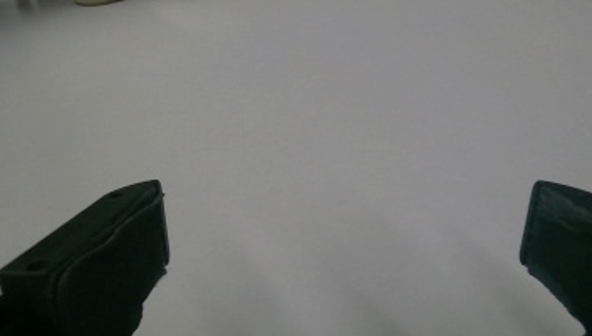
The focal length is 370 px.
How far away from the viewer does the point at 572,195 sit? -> 74 mm from the camera.
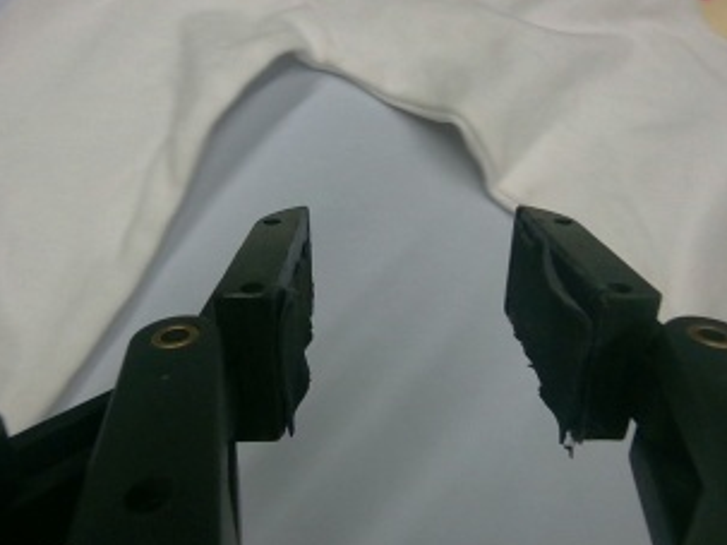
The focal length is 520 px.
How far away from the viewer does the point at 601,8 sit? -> 237 mm from the camera.
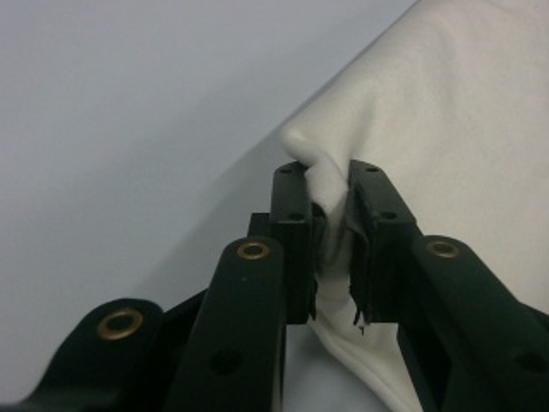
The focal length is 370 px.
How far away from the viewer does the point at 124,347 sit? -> 58 mm from the camera.
